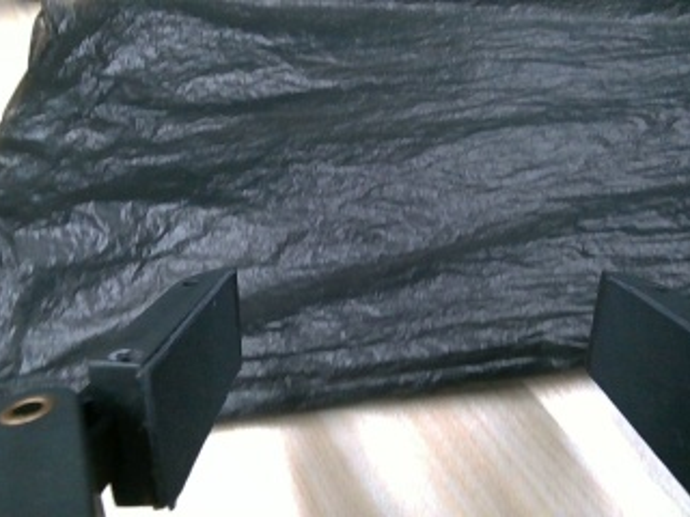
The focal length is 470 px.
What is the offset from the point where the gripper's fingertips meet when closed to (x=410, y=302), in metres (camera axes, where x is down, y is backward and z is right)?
(0.006, -0.018, 0.004)

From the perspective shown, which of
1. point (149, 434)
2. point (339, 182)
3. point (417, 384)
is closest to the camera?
point (149, 434)

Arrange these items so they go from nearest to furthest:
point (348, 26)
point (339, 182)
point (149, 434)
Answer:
point (149, 434) < point (339, 182) < point (348, 26)

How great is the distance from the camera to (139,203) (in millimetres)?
160

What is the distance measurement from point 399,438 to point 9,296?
0.407 ft

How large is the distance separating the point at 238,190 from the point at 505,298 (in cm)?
9.2

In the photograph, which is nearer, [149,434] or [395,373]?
[149,434]

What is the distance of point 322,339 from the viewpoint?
12.7cm

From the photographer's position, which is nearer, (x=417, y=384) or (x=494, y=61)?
(x=417, y=384)

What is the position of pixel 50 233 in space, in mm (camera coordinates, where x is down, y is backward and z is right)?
(-8, -157, -96)

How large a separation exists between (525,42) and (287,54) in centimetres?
9.6

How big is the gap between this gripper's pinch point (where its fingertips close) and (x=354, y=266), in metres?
0.028

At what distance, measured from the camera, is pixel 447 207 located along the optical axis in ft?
0.472

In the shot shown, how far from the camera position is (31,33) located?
0.226 m

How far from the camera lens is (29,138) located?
186mm

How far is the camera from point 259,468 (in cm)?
11.3

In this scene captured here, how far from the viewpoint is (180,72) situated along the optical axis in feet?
0.644

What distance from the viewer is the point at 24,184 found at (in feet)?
0.564

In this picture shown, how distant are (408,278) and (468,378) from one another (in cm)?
3.2

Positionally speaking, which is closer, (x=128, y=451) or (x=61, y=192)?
(x=128, y=451)

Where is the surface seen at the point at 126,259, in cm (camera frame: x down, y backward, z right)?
(0.0, -14.9, -6.8)

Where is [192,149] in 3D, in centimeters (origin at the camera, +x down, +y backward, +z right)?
(-3.9, -17.1, -5.4)

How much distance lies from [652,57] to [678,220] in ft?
0.249

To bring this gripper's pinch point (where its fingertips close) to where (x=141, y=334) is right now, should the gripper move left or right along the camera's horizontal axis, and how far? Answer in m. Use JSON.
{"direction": "left", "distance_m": 0.043}

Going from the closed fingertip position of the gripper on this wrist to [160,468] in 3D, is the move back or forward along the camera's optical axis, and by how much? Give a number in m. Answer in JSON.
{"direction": "back", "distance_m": 0.048}

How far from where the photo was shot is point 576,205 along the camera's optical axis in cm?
14.0

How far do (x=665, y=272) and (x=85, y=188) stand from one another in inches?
7.11
